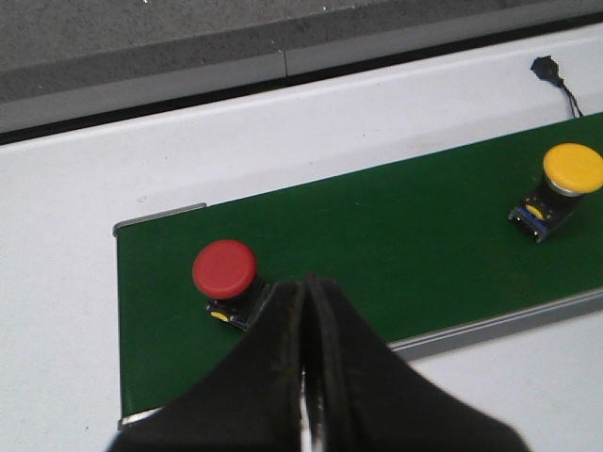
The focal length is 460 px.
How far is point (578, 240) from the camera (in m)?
0.349
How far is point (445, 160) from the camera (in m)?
0.396
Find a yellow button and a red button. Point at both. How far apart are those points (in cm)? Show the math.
Yellow button: at (572, 165), depth ≈ 31.5 cm
Red button: at (224, 264), depth ≈ 30.5 cm
Offset across the image ≈ 24.3 cm
Depth offset = 31.5 - 30.5 = 1.0 cm
Distance = √(offset across the image² + depth offset²) = √(24.3² + 1.0²) = 24.3 cm
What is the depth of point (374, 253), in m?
0.358
